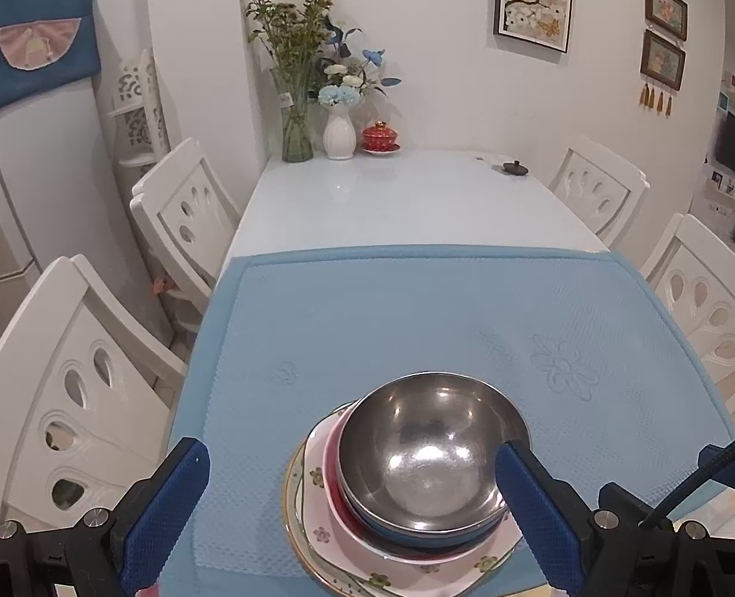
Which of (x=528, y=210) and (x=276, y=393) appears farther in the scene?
(x=528, y=210)

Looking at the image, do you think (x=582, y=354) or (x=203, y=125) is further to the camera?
(x=203, y=125)

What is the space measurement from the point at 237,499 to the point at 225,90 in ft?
2.736

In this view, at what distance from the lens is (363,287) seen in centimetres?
47.6

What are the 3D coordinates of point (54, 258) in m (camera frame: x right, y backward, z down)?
(-0.786, -0.652, -0.129)

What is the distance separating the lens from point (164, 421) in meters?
0.406

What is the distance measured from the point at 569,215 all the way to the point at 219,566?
2.917 ft

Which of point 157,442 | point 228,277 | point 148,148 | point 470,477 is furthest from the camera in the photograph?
point 148,148

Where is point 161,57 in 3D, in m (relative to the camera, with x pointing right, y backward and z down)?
(-0.469, -0.609, -0.595)

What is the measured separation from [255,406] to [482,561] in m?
0.247

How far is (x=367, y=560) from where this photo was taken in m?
0.190

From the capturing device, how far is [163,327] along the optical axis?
4.140ft

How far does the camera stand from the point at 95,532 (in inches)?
1.98

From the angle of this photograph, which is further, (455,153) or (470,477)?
(455,153)

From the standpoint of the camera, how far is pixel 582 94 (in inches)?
35.01

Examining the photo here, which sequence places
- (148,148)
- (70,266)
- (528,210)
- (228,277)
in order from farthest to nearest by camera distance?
(148,148) > (528,210) > (228,277) > (70,266)

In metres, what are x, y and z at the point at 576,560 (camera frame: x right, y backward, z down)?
(0.047, -0.053, 0.054)

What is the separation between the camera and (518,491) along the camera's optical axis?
0.284 ft

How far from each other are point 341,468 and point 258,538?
0.134 metres

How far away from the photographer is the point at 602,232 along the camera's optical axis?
742 millimetres

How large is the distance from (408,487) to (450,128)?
3.435 feet

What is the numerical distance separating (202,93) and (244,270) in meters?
0.541

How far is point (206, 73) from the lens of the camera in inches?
26.18
